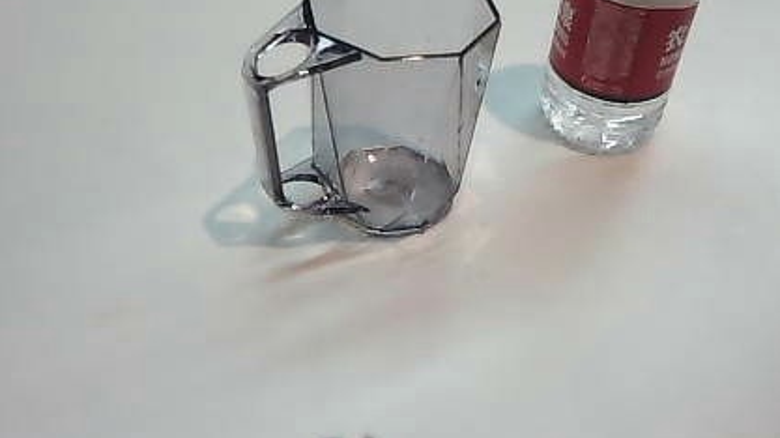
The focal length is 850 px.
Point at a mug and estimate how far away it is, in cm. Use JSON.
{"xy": [397, 34], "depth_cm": 37.0}
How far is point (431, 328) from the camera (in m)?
0.351
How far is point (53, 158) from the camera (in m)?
0.411
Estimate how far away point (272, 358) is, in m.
0.334
